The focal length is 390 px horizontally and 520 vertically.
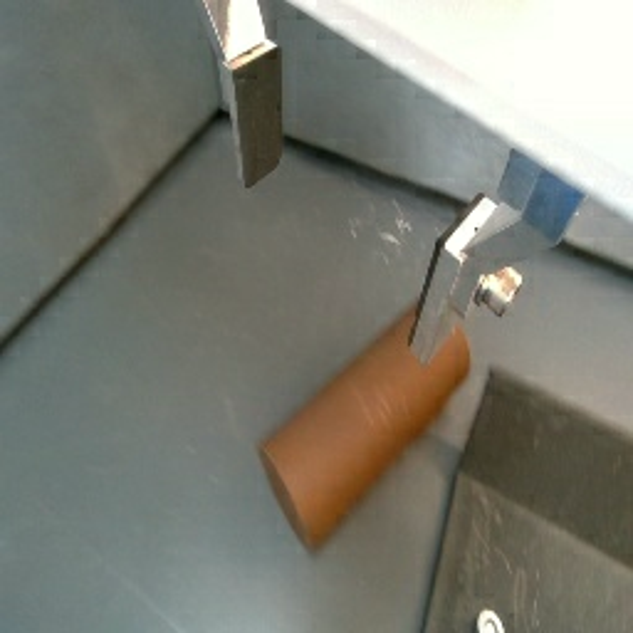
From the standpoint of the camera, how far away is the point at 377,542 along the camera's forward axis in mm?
175

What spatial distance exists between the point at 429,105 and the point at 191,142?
0.629 ft

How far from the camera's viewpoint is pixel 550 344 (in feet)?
0.74

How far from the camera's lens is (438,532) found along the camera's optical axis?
176mm

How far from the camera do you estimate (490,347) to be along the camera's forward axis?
22.5 cm

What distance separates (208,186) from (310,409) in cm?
18.5

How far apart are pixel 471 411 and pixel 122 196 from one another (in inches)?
9.91

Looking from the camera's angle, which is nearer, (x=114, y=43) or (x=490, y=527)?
(x=490, y=527)

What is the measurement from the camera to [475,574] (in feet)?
0.53

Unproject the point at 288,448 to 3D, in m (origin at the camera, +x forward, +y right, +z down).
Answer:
(0.155, -0.008, 0.039)

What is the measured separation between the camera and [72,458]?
0.639ft

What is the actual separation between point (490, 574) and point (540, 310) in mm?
132

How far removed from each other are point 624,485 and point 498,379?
0.06 m

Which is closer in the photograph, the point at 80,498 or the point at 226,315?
the point at 80,498

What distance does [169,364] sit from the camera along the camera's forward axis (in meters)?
0.22

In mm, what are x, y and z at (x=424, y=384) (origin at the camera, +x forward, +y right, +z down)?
(173, 51, 22)

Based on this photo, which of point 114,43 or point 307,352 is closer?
point 307,352

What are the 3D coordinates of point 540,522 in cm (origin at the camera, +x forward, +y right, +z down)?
(17.1, 10.3, 6.8)

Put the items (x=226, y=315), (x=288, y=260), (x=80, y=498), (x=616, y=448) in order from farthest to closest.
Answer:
(x=288, y=260), (x=226, y=315), (x=80, y=498), (x=616, y=448)

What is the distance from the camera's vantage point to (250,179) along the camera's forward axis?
0.15m

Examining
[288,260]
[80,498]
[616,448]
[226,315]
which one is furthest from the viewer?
[288,260]

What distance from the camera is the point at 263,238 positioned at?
0.27 meters
